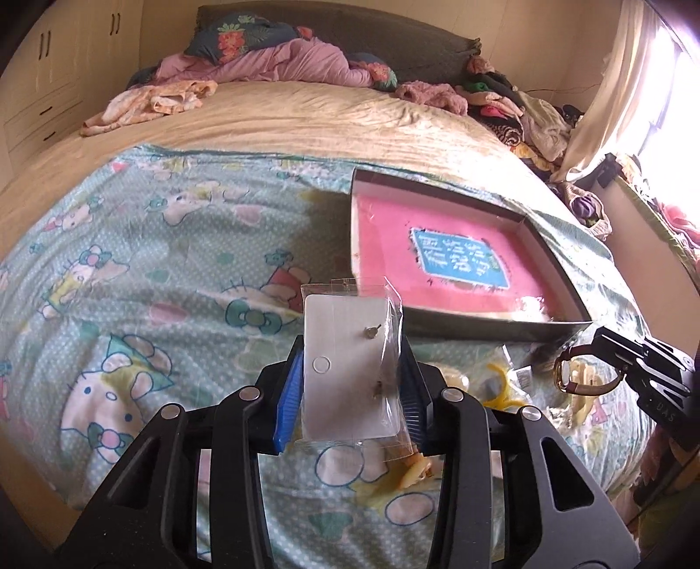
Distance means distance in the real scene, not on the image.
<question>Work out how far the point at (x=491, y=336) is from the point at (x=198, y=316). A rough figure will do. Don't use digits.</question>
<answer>two hundred forty-seven millimetres</answer>
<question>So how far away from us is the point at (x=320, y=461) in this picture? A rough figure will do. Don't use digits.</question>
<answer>one hundred forty-three millimetres</answer>
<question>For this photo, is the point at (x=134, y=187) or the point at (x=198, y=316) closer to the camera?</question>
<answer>the point at (x=198, y=316)</answer>
